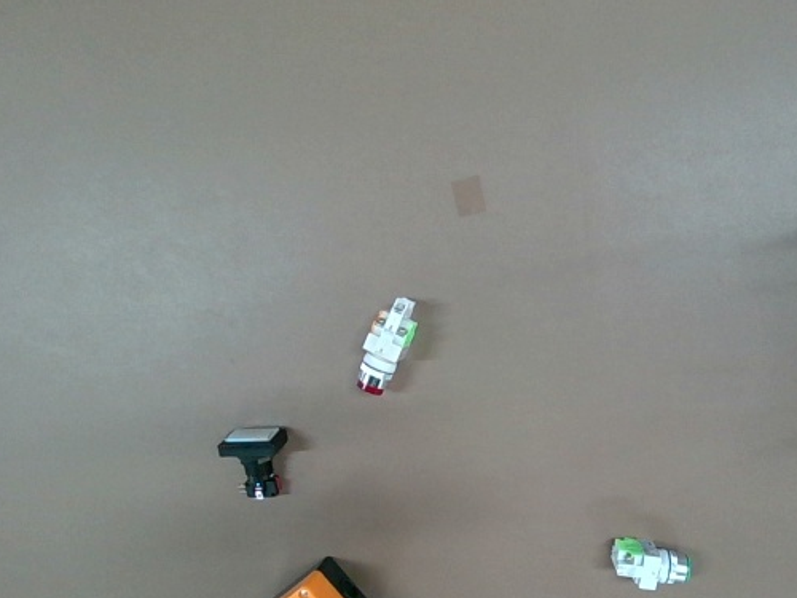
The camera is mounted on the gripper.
Is the white-green part without red cap seen at 641,562 narrow enough for fingers limited to a 7.6 centimeters opening? Answer in JSON.

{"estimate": true}

Give the horizontal direction the white-green part without red cap seen at 641,562 has to move in to be centred in the image. Answer in JSON.

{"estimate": "left"}

